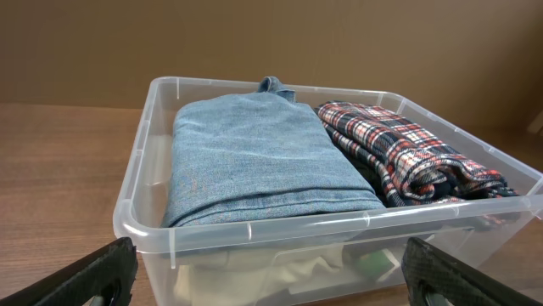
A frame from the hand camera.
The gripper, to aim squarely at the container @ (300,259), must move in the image down.
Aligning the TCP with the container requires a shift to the right.
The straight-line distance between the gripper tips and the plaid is 8.1 in.
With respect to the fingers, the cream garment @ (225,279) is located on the left.
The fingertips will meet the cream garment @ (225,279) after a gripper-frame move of 1.3 in to the left, 4.0 in down and 2.8 in forward.
